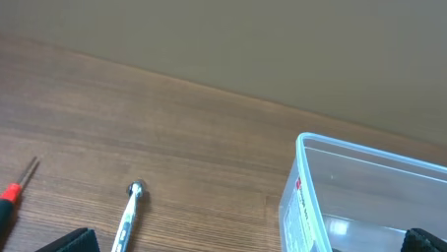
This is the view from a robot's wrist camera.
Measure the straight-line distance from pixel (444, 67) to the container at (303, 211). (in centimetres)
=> Estimated: 49.5 cm.
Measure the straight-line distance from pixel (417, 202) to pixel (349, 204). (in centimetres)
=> Estimated: 8.3 cm.
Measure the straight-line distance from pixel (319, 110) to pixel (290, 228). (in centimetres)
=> Estimated: 37.9 cm.
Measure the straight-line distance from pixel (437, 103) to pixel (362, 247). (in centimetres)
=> Estimated: 41.4 cm.
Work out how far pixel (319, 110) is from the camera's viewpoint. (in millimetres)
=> The depth is 626 mm.
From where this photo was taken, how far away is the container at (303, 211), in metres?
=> About 0.256 m.
